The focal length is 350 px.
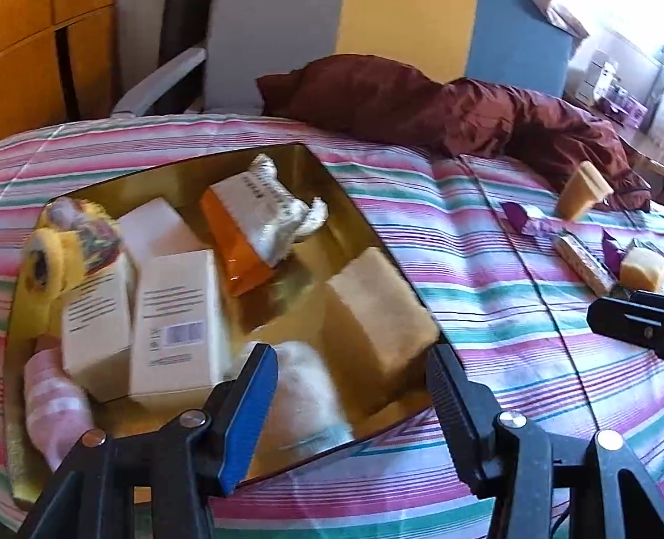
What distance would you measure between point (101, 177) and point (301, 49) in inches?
28.29

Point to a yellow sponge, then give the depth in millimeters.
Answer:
(370,310), 196 millimeters

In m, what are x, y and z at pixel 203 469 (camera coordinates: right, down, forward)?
(-0.029, 0.045, 0.066)

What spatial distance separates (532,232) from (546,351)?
5.71 inches

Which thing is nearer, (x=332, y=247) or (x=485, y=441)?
(x=485, y=441)

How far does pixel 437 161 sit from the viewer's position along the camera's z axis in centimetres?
45.5

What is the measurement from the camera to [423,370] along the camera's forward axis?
207 millimetres

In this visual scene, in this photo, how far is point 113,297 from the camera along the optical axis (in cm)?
19.2

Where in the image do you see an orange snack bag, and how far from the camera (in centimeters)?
[251,225], 23.5 centimeters

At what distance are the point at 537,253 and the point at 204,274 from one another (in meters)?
0.338

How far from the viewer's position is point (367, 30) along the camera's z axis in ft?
2.611

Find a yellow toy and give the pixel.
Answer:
(46, 259)

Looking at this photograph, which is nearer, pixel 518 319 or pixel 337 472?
pixel 337 472

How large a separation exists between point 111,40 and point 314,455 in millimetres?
1485

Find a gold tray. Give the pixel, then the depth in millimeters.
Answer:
(342,202), 286 millimeters

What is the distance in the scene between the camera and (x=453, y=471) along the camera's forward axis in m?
0.188

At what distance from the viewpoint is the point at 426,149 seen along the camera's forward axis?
1.497 feet

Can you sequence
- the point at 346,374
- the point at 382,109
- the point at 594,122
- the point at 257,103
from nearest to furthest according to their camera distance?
the point at 346,374, the point at 382,109, the point at 594,122, the point at 257,103

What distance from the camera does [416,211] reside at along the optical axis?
1.187 feet

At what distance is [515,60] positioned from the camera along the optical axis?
816 millimetres

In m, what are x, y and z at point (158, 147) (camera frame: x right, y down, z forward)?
(-0.234, -0.161, 0.408)
